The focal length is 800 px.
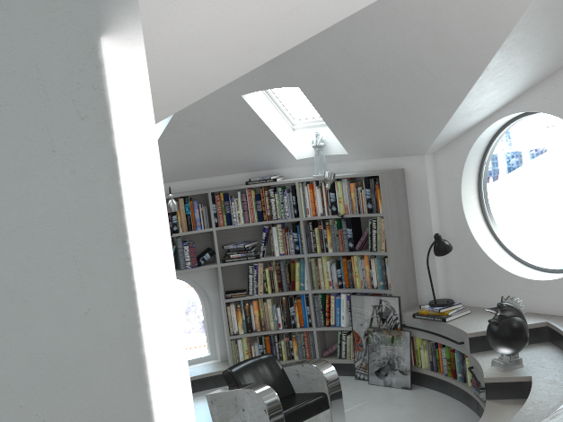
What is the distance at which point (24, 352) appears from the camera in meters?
2.38

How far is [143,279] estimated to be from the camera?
2.64 meters

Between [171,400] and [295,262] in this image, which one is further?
[295,262]

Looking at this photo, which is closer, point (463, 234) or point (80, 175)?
point (80, 175)

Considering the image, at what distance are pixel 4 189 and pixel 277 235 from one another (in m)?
6.00

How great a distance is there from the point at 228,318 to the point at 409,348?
6.35 feet

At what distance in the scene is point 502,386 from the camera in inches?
236

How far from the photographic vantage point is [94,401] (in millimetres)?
2521

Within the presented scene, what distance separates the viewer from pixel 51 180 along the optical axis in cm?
243

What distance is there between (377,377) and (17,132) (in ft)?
19.4

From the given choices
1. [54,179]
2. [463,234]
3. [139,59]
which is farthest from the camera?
[463,234]

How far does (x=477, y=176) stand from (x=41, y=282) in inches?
228

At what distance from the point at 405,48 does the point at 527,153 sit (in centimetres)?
3234

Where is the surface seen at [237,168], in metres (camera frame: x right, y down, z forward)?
(-0.46, -0.45, 8.39)

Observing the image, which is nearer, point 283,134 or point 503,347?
point 503,347

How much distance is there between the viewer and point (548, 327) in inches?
264

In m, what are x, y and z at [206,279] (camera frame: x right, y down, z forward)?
(-0.80, 0.74, 8.53)

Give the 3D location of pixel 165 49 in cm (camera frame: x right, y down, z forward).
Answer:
(-52, -73, 361)

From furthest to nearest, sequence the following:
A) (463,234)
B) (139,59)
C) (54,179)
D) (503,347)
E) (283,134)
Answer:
1. (283,134)
2. (463,234)
3. (503,347)
4. (139,59)
5. (54,179)

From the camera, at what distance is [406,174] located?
7.76m

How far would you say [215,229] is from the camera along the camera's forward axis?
8.17 meters

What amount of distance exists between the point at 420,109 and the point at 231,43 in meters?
3.20

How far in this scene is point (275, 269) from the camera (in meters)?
8.28
